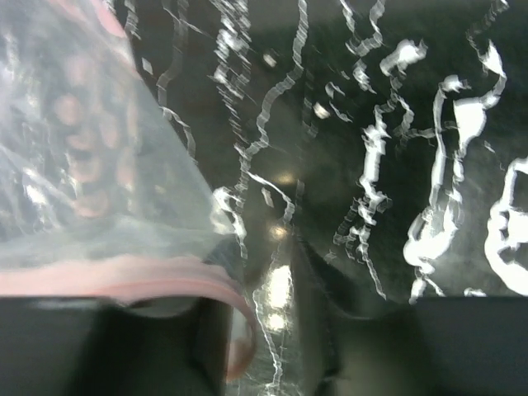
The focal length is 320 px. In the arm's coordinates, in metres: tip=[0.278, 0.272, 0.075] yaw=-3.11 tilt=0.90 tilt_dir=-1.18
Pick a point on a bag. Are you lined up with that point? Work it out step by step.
Bag: at (91, 173)
Where the gripper would land if it went straight down: (306, 227)
Gap right in the image ≈ -0.192 m
Gap up in the image ≈ 0.040 m
Image right, in the arm's axes = (cos(yaw), sin(yaw)) = (cos(-3.11), sin(-3.11)) = (-1.000, -0.032)
Image up, in the arm's axes = (-sin(yaw), cos(yaw)) = (0.032, -1.000)
Move = gap right × image right + gap up × image up = -0.192 × (-1.000, -0.032) + 0.040 × (0.032, -1.000) = (0.193, -0.034) m
Goal = tip + move = (0.278, 0.272) + (0.193, -0.034) = (0.471, 0.238) m
Length of the move = √(0.193² + (-0.034)²) = 0.196 m
Lined up (within 0.02 m)? 0.196 ≥ 0.02, so no
